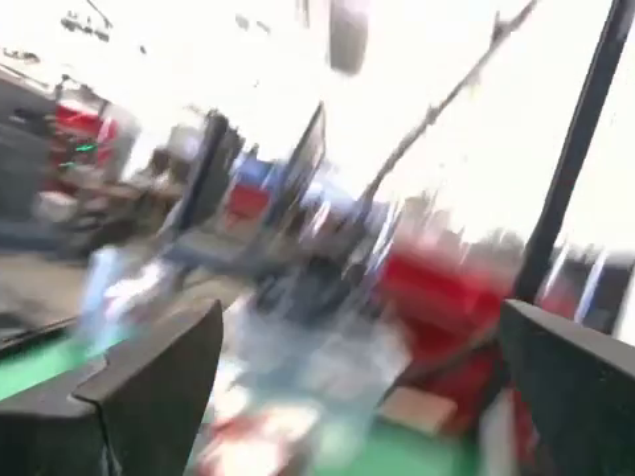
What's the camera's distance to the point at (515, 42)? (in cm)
305.1 centimetres
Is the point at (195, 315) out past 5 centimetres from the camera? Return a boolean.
True
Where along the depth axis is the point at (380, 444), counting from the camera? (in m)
0.695 metres
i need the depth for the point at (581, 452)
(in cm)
7.7 centimetres
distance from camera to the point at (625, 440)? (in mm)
67 millimetres
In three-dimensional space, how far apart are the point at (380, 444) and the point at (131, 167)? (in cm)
419.0 centimetres
